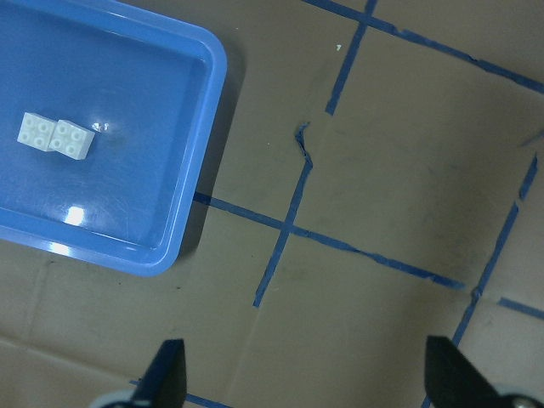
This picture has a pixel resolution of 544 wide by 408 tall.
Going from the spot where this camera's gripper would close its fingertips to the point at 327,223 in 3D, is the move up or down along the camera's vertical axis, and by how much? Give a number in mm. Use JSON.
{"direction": "up", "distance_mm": 35}

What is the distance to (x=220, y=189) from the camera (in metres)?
0.44

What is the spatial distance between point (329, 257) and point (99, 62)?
33.0cm

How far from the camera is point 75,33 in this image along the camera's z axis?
1.366 ft

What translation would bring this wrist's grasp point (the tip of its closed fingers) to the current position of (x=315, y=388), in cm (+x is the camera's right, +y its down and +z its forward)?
(3.9, 16.6, 32.0)

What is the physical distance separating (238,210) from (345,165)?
130 mm

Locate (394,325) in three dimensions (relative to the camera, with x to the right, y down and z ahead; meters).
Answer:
(0.143, 0.144, 0.468)

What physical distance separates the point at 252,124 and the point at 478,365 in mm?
393

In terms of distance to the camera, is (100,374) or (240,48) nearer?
(240,48)

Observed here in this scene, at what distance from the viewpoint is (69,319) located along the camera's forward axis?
1.529ft

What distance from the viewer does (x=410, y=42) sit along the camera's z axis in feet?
1.38

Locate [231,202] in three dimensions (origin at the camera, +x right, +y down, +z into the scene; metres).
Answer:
(-0.047, -0.002, 0.445)

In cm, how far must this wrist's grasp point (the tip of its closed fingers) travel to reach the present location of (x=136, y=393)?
7.1

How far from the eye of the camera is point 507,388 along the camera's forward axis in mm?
481

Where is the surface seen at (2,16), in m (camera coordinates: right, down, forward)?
(-0.286, -0.198, 0.413)

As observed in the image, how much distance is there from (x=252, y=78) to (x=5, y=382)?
0.47 m

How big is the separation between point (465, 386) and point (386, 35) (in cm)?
38.8

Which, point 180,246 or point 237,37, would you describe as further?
point 180,246

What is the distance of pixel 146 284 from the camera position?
1.507 feet

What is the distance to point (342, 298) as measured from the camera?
463mm

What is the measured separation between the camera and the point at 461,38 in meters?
0.42

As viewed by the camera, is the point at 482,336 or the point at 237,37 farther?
the point at 482,336

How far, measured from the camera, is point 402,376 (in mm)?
478

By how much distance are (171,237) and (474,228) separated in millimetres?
339

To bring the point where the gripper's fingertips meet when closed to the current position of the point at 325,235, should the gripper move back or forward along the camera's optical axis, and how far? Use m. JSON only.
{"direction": "forward", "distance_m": 0.291}
